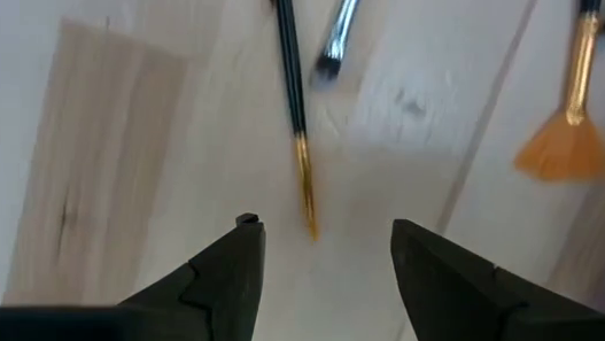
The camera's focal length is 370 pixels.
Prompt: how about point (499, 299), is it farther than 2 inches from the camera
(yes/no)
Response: Yes.

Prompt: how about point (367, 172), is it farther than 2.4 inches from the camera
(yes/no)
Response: Yes.

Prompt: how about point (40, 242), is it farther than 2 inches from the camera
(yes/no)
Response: Yes.

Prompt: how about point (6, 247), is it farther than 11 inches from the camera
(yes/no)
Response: No.

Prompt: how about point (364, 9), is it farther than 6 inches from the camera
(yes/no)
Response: No.

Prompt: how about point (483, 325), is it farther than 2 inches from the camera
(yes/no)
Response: Yes.

